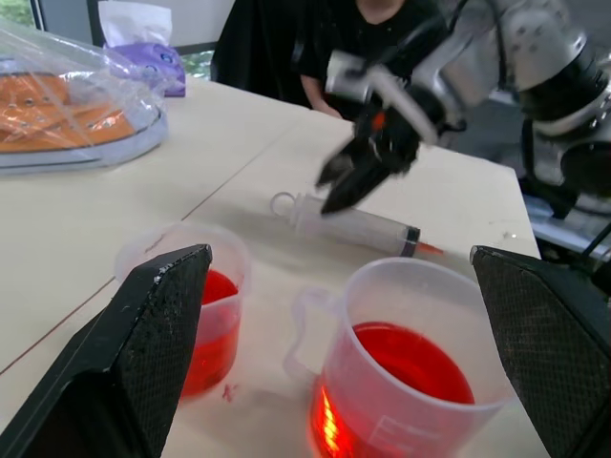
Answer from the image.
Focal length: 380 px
What distance separates the spot at <99, 290> from the spot at <237, 345> (centimetres)? Answer in JSON.
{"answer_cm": 11.5}
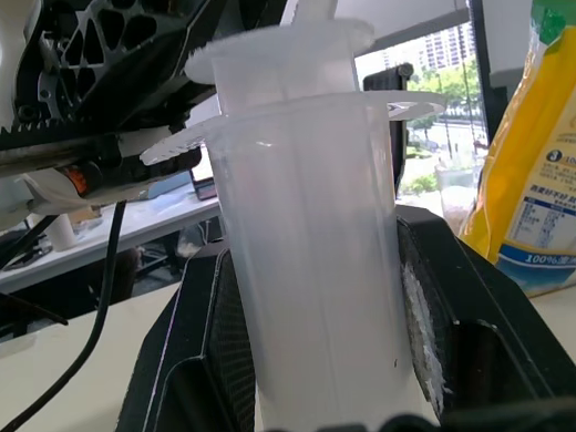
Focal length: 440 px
What distance separates the spot at <409, 404> from the spot at <281, 370> (centimetres)? Answer in JSON.
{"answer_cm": 2.6}
